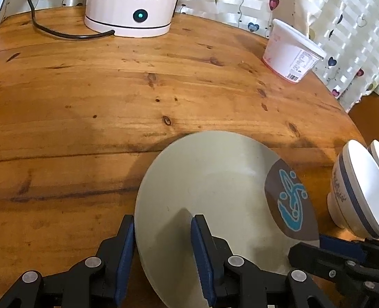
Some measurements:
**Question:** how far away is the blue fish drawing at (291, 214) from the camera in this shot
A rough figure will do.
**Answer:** The depth is 153 mm.

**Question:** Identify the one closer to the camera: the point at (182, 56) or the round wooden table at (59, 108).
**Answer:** The round wooden table at (59, 108) is nearer the lens.

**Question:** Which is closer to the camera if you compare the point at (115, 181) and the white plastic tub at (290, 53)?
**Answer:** The point at (115, 181), by the look of it.

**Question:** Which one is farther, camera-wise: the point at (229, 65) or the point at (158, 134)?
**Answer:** Looks like the point at (229, 65).

